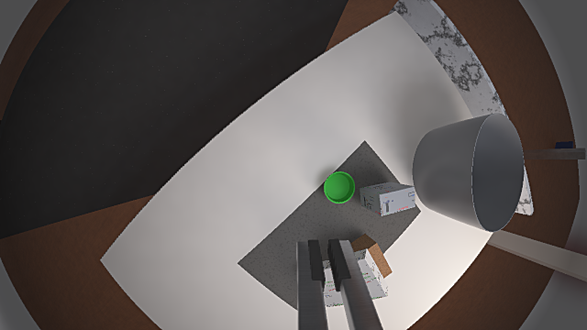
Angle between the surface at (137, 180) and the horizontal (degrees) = 90 deg
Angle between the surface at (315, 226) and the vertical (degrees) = 90 deg
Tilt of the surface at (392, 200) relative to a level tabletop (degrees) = 0 deg
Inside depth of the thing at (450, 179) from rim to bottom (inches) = 6.5 inches
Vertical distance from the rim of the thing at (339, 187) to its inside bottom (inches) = 0.6 inches
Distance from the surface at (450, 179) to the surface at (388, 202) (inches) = 4.6 inches
